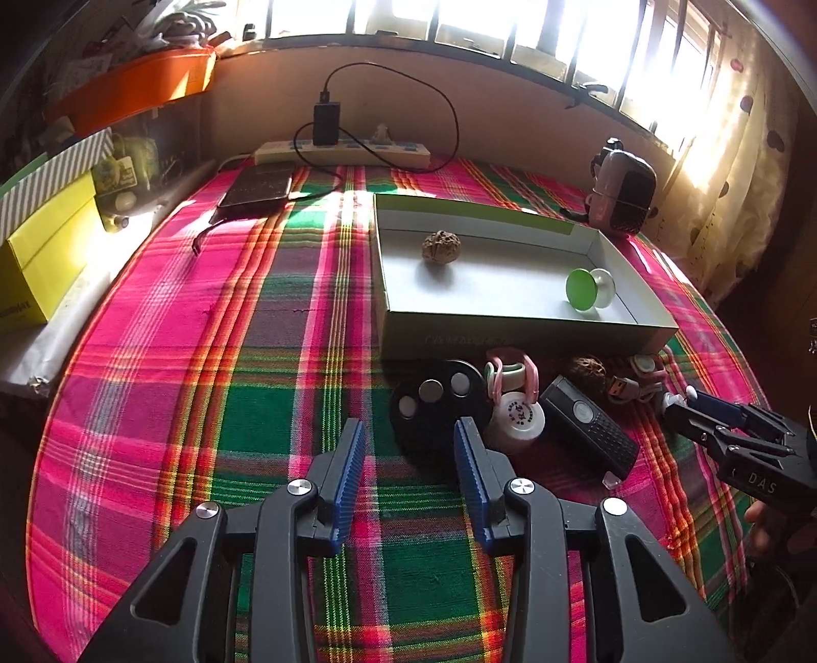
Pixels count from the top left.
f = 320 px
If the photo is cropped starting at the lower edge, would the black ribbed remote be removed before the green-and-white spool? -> Yes
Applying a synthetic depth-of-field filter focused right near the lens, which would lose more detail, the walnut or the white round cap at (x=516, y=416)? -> The walnut
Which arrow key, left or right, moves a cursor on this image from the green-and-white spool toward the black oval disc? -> Left
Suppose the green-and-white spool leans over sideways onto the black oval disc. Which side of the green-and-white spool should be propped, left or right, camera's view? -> Left
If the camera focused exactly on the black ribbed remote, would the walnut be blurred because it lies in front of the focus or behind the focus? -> Behind the focus
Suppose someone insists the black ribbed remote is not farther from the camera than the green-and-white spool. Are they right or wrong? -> Right
